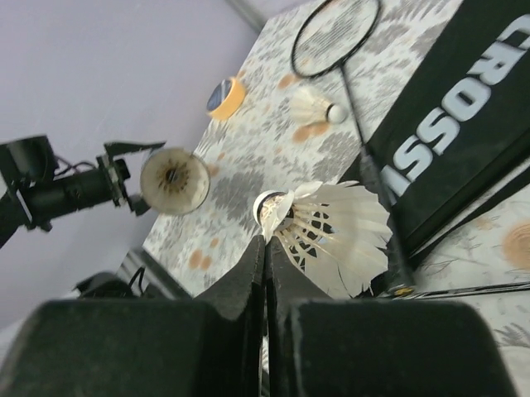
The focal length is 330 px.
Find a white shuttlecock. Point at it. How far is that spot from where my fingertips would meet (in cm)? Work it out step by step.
Where the fingertips would meet: at (264, 244), depth ≈ 14.9 cm
White shuttlecock: at (332, 231), depth ≈ 17.5 cm
Ahead = object depth - fingertip depth = 17.5 - 14.9 = 2.6 cm
Right of the fingertips ≈ 3.6 cm
Down from the fingertips ≈ -0.4 cm
Total distance = √(ahead² + right² + down²) = √(2.6² + 3.6² + (-0.4)²) = 4.5 cm
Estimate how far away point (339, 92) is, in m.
0.535
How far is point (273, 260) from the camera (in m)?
0.107
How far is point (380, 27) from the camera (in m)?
0.536
